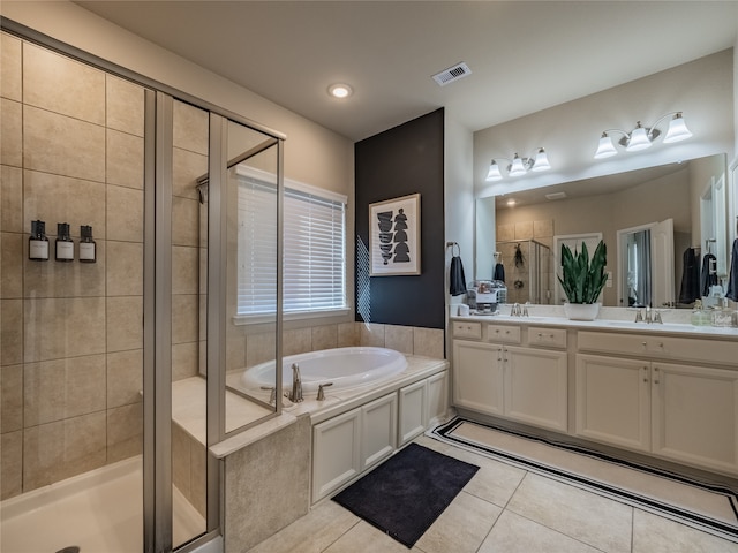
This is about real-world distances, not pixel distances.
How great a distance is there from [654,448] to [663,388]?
15.5 inches

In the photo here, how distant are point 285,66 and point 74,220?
5.47ft

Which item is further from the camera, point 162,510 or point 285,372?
point 285,372

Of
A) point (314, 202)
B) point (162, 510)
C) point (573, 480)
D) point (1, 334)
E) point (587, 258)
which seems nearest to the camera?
point (162, 510)

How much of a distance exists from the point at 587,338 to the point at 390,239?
1.82 meters

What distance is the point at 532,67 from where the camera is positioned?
7.80 ft

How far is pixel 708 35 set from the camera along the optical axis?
2080 millimetres

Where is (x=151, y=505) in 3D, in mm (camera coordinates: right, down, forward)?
(-919, 968, 1388)

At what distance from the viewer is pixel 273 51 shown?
220 centimetres

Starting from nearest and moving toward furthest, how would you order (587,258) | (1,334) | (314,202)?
(1,334)
(587,258)
(314,202)

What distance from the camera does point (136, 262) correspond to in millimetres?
1751

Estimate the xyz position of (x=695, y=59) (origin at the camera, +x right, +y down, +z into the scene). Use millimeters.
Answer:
(2307, -1534, 2316)

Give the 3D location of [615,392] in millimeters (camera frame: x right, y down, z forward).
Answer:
(1669, 786, 2225)

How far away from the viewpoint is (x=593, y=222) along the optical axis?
2.78 metres

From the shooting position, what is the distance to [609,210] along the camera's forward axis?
2.71 meters

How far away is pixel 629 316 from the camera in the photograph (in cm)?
258

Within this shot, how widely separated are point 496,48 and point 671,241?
191cm

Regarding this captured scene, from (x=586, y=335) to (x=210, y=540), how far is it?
8.25 ft

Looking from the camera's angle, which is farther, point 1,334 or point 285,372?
point 285,372

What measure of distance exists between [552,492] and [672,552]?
0.52 m

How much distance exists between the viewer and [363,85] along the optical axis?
102 inches

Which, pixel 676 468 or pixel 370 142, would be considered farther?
pixel 370 142

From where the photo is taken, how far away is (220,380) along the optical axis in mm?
1587
